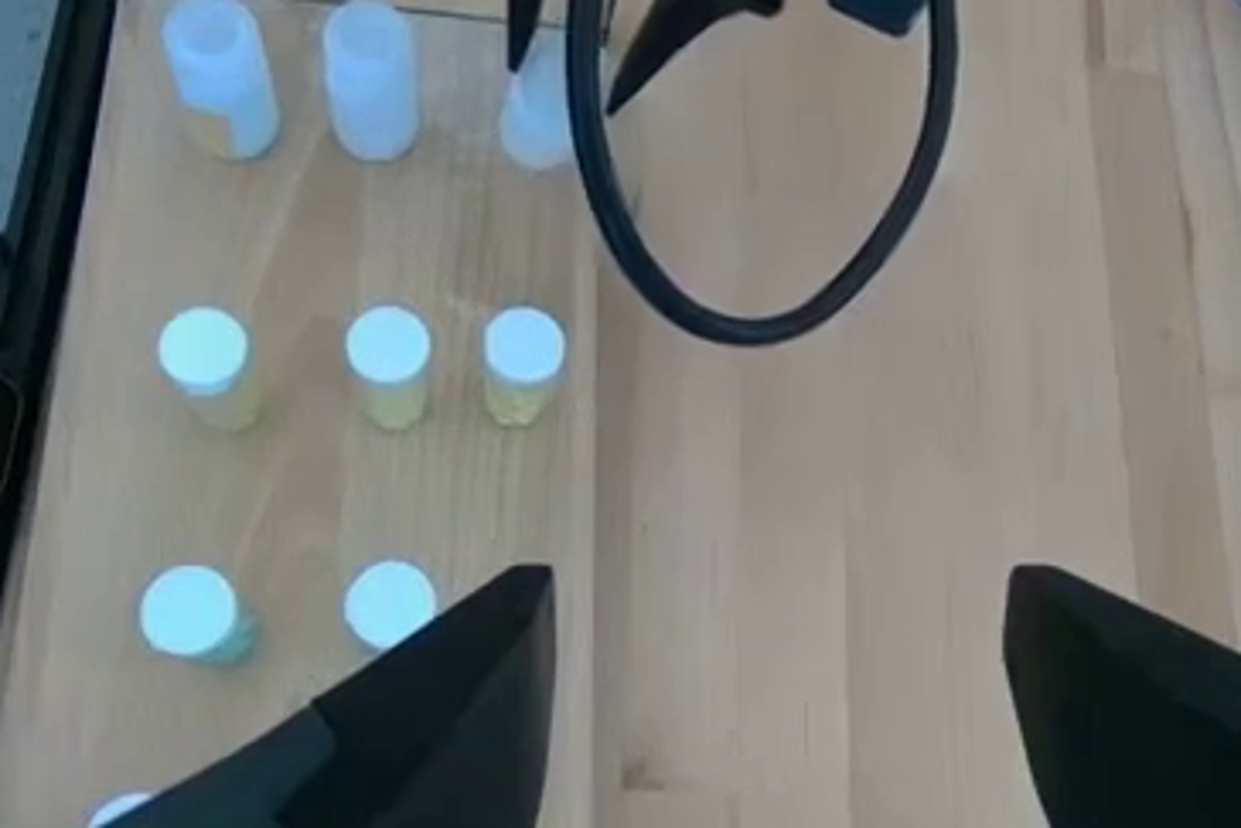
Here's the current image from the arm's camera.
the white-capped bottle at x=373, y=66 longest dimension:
6.1 cm.
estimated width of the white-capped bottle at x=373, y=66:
3.3 cm.
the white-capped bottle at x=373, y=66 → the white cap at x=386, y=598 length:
19.1 cm.
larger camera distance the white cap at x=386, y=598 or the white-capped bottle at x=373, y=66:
The white-capped bottle.
